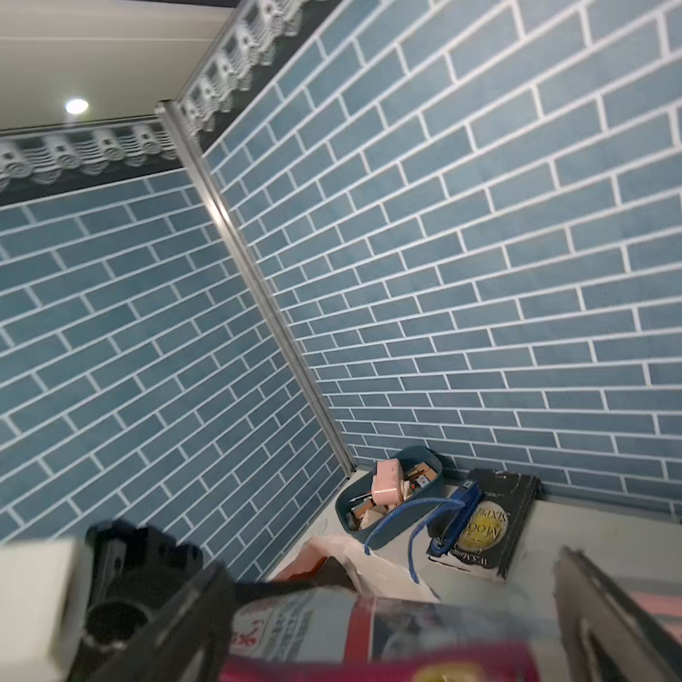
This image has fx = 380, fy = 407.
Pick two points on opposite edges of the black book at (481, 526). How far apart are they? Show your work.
Physical size ≈ 20.8 cm
Edge pixels: (466, 571), (501, 471)
Size in pixels = √((501 − 466)² + (571 − 471)²) = 106 px
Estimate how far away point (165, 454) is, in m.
0.79
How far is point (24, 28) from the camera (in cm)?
45.8
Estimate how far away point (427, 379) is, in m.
0.81
